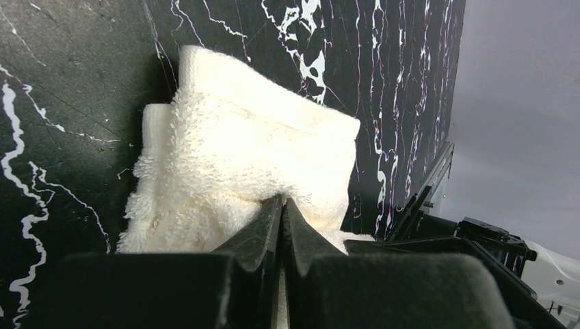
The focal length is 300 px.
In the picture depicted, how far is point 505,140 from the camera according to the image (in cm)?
59.6

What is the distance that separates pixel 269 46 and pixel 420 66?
285 millimetres

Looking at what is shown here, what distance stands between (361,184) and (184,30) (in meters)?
0.21

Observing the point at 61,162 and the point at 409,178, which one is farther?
the point at 409,178

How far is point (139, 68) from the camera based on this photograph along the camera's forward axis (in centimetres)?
9.8

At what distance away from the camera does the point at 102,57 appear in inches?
3.48

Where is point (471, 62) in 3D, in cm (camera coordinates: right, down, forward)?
(36.3, -20.4, 56.8)

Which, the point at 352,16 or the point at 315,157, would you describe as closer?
the point at 315,157

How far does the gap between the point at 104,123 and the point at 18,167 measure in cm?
2.5

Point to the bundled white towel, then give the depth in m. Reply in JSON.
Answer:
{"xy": [239, 151], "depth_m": 0.121}

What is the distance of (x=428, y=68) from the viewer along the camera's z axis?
1.282 ft

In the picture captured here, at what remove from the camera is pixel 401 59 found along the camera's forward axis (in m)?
0.30

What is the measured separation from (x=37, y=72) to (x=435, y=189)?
25.48 inches

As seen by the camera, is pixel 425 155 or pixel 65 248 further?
pixel 425 155

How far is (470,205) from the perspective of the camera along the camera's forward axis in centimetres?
70.5

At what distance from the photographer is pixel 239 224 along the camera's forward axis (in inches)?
4.60

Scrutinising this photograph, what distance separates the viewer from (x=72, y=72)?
8.3cm

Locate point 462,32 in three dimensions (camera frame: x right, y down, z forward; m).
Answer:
(0.338, -0.255, 0.554)
